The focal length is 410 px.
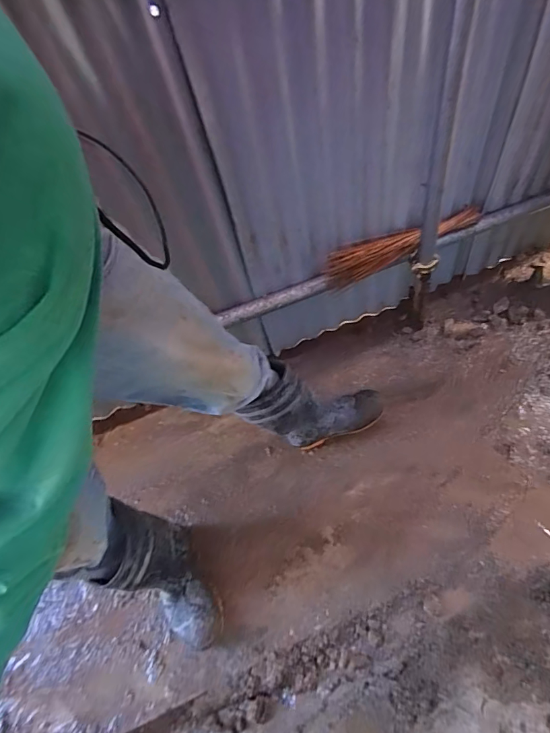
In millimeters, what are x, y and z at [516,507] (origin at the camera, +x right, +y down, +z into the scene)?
(637, 369, 999)

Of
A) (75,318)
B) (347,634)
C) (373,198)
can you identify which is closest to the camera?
(75,318)

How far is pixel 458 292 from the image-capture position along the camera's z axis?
1.383 meters

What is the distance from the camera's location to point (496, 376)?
118.7 centimetres

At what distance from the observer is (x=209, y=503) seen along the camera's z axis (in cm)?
115.4

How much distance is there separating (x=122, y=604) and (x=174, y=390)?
2.158 feet

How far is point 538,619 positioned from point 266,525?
2.138 ft

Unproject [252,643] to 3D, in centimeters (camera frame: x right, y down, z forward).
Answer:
(-3.8, 63.2, 97.8)

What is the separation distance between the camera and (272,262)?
1.087m

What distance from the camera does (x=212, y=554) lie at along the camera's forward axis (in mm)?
1085

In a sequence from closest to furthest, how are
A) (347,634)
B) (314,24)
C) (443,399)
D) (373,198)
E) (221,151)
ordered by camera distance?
(314,24) < (221,151) < (347,634) < (373,198) < (443,399)

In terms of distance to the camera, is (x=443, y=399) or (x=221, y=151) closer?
(x=221, y=151)

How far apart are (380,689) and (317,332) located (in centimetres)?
96.8

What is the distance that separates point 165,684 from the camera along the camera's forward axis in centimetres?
96.9

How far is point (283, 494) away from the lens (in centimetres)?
113.2

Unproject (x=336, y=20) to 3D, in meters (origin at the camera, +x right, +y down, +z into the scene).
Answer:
(0.118, -0.641, 0.721)

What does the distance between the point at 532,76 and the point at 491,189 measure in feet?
0.920

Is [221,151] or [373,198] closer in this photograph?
[221,151]

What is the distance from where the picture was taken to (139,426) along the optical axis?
1.327 m

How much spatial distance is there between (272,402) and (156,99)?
60.8cm

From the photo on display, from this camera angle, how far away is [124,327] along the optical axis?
0.574 m

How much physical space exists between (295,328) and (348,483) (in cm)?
51.5
